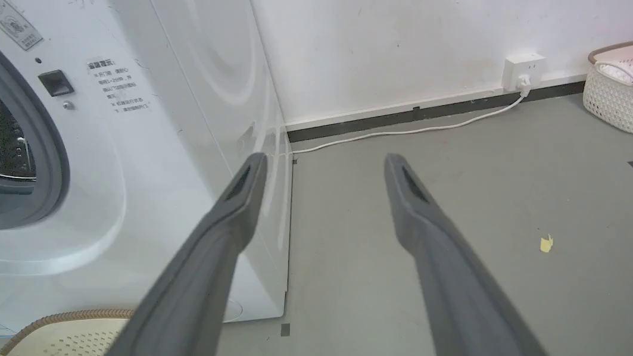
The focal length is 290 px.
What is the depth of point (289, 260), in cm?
61.3
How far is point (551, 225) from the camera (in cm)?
56.1
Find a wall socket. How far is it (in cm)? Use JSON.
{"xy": [525, 70], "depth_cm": 79.3}
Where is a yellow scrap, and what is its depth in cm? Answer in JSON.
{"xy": [546, 243], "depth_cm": 53.6}
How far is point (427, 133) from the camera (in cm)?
85.1
